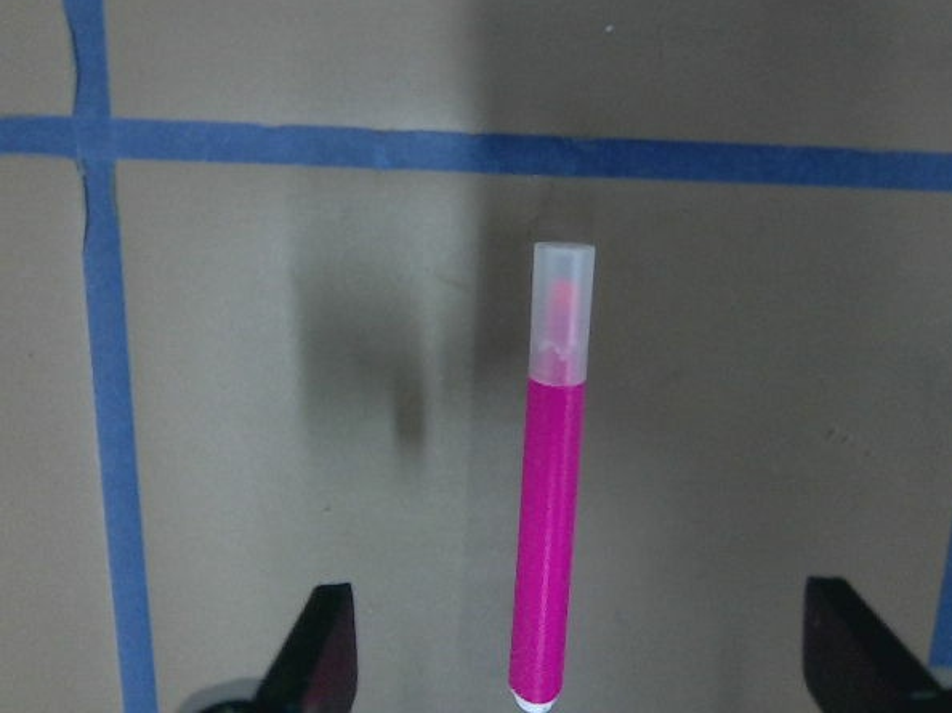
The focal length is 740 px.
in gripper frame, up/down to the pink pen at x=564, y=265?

Up 7.1 centimeters

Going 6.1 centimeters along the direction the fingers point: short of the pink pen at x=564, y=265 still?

Nope

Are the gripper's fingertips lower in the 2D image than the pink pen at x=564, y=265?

Yep

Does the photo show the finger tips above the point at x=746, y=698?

Yep

